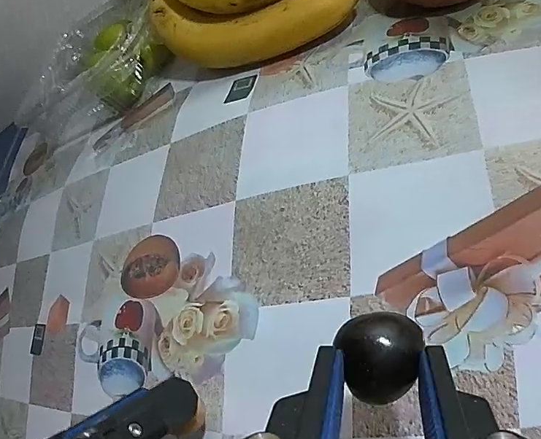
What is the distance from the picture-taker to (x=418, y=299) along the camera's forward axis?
17.4 cm

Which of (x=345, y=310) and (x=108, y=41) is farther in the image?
(x=108, y=41)

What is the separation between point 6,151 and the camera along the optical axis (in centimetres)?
56.4

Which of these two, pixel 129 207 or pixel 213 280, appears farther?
pixel 129 207

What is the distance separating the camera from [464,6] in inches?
9.22

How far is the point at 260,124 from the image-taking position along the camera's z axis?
269 millimetres

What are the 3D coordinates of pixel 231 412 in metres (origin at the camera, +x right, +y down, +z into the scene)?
(-0.022, 0.090, 0.199)

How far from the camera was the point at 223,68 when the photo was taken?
1.084ft

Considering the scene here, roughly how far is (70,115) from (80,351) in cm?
23.8

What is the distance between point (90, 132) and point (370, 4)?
0.919 ft

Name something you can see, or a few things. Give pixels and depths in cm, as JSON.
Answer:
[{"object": "dark round plum", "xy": [382, 359], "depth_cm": 11.6}]

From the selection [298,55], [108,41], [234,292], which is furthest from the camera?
[108,41]

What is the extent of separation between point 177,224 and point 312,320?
11.5cm

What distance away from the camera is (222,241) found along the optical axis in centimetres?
24.6

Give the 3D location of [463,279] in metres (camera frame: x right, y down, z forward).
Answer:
(0.077, 0.024, 0.167)

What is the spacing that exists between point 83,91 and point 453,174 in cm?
32.2

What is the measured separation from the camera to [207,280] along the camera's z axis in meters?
0.240

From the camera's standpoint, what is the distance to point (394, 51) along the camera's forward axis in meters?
0.242
